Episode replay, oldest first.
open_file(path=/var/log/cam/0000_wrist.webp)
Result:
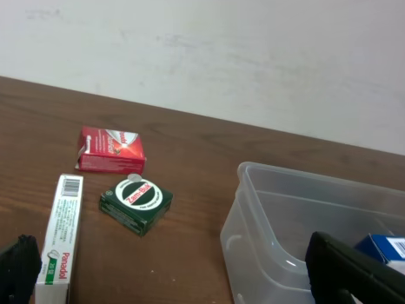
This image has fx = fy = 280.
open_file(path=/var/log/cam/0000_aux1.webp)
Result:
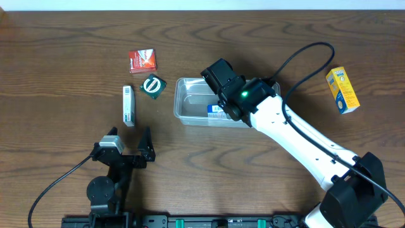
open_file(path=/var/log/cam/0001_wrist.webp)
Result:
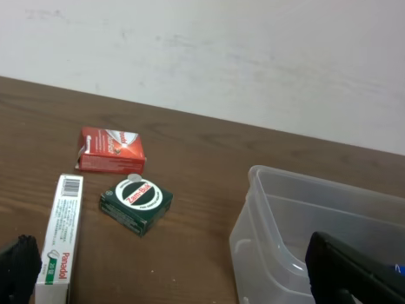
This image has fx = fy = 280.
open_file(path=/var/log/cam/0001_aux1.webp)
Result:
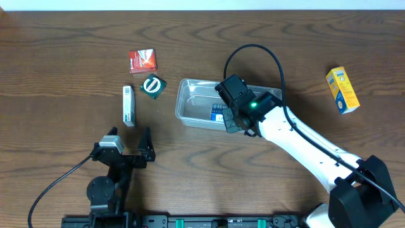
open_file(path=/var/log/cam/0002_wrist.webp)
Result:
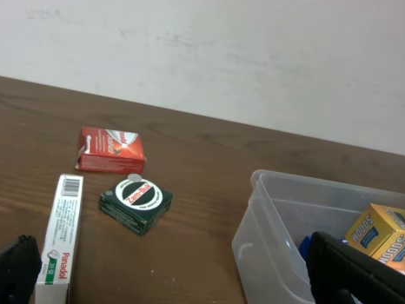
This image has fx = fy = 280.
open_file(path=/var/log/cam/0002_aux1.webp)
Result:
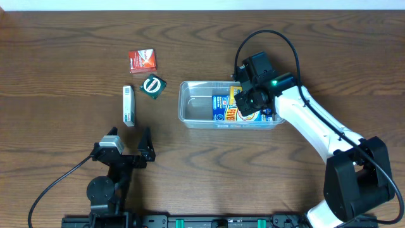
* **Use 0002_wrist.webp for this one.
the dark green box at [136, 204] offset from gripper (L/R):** Left: 0.03 meters
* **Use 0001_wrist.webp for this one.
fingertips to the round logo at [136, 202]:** 0.23 meters
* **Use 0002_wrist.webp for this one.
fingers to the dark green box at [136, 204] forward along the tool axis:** 0.19 meters
